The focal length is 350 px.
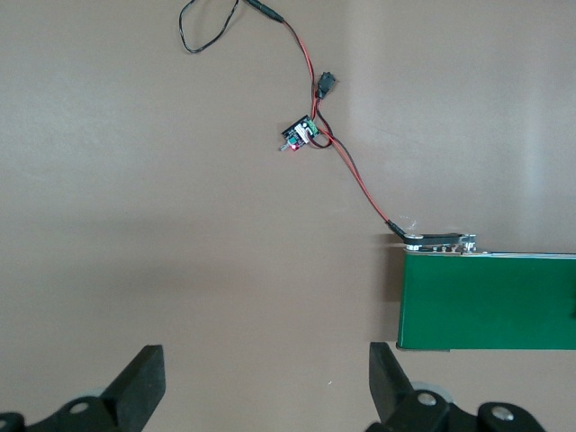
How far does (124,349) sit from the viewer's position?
590 millimetres

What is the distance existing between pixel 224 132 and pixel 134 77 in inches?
6.24

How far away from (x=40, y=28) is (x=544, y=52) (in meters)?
0.774

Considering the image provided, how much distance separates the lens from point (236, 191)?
56.0 cm

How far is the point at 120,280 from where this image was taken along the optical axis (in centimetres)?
57.3

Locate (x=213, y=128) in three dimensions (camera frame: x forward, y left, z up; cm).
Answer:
(54.5, 12.1, 14.4)

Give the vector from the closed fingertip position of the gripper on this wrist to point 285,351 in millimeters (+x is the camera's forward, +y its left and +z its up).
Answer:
(437, -2, -165)

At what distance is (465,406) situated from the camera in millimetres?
630

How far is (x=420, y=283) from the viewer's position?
1.714ft

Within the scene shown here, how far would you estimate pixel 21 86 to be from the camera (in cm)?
52.6

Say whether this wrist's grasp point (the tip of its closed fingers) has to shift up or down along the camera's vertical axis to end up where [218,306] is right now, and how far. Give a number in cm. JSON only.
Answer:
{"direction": "down", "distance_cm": 8.3}

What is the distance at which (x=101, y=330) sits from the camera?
584 millimetres

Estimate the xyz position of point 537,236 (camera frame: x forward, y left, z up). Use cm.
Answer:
(58.9, -42.1, -2.8)

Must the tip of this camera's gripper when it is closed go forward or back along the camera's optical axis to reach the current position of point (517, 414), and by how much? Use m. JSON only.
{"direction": "back", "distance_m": 0.070}

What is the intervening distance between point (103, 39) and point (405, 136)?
488 mm

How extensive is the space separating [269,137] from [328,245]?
0.199 m

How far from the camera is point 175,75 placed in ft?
1.745

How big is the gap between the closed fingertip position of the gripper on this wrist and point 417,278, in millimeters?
410

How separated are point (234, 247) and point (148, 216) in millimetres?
147

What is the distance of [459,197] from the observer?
57.4 cm

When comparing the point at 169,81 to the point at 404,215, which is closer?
the point at 169,81

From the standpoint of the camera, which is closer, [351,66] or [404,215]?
[351,66]

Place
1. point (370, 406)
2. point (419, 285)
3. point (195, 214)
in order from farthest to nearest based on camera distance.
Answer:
point (370, 406), point (195, 214), point (419, 285)

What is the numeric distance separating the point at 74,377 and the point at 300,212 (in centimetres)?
48.0

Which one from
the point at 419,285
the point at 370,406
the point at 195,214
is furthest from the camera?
the point at 370,406

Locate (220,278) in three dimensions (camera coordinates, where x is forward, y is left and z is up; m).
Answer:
(0.579, 0.116, -0.097)

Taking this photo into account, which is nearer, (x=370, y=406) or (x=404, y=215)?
(x=404, y=215)
